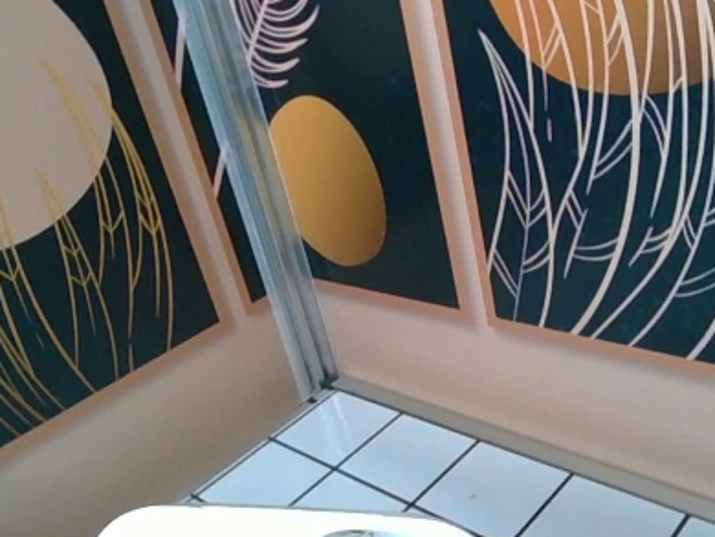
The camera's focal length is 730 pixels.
In the comparison between pixel 255,118 and pixel 24,387, the closer to the camera is pixel 24,387.
The camera sees pixel 112,272 at a depth of 71 centimetres.
Pixel 13,209 sits 64 centimetres from the camera.
The z-distance from the camera to pixel 2,0 is 62 centimetres.
In the real scene, pixel 112,272 and pixel 255,118 are separated by 21 centimetres, point to point.
Between pixel 475,129 and pixel 305,237, the one lying at greater depth is pixel 305,237.
